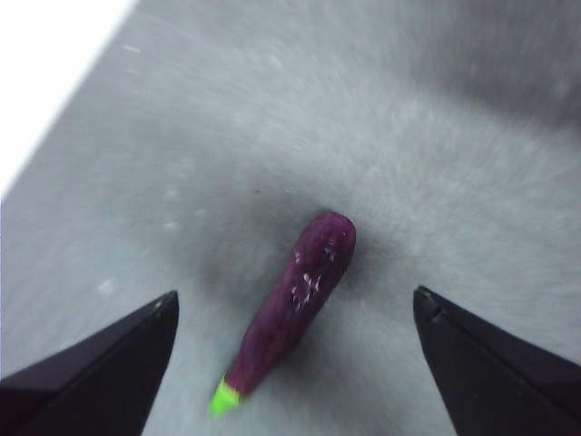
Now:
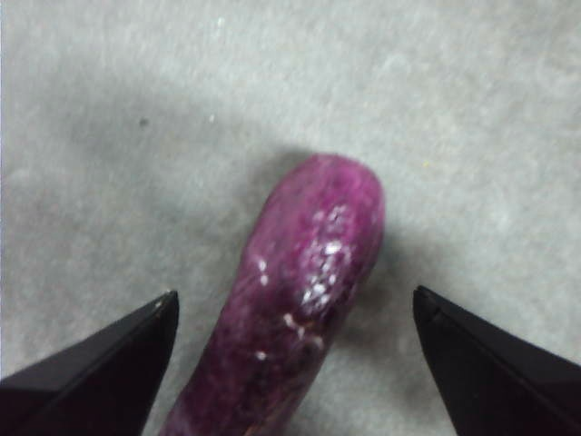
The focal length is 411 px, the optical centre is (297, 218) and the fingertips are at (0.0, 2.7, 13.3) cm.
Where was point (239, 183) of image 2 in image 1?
[296, 222]
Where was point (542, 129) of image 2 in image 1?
[438, 207]
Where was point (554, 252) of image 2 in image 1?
[437, 265]
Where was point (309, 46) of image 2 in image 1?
[336, 161]
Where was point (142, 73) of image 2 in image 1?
[259, 167]
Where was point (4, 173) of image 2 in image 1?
[192, 210]
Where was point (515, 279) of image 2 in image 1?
[417, 277]
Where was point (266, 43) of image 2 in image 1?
[316, 157]
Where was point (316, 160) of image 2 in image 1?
[328, 214]
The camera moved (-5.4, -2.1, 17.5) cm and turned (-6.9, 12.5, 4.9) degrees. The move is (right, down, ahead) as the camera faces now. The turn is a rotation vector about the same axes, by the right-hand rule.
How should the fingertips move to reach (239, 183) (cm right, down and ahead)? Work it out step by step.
Match in image 1: (296, 222)
Lens distortion: small
With the camera's turn undone = (296, 222) rotated by (6.9, -12.5, -4.9) degrees = (203, 176)
Disparity in x = 203 − 239 = -36 px
Pixels from centre = 203 − 297 = -94 px
Depth = (focal length × move right − pixels from centre × move ahead) / disparity = (411 × (-5.4) − (-94) × 17.5) / (-36) = (-2219.4 − (-1645)) / (-36) = -574.4 / (-36) = 16.0 cm
Right of the camera = (x − centre x) × depth / focal length = (239 − 297) × 16.0 / 411 = -2.3 cm
Down from the camera = (y − centre y) × depth / focal length = (183 − 218) × 16.0 / 411 = -1.4 cm
Offset = (right, down, depth) − fingertips = (-2.3, -1.4, 16.0) − (0.0, 2.7, 13.3) = (-2.3, -4.1, 2.7) cm
Would closing now pinch that exact spot? no
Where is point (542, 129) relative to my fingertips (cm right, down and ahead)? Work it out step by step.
Match in image 1: (438, 207)
Lens distortion: small
With the camera's turn undone = (438, 207) rotated by (6.9, -12.5, -4.9) degrees = (341, 151)
Disparity in x = 341 − 542 = -201 px
Pixels from centre = 341 − 297 = 44 px
Depth = (focal length × move right − pixels from centre × move ahead) / disparity = (411 × (-5.4) − 44 × 17.5) / (-201) = (-2219.4 − 770) / (-201) = -2989.4 / (-201) = 14.9 cm
Right of the camera = (x − centre x) × depth / focal length = (542 − 297) × 14.9 / 411 = 8.9 cm
Down from the camera = (y − centre y) × depth / focal length = (129 − 218) × 14.9 / 411 = -3.2 cm
Offset = (right, down, depth) − fingertips = (8.9, -3.2, 14.9) − (0.0, 2.7, 13.3) = (8.9, -5.9, 1.6) cm
Would closing now pinch that exact spot? no
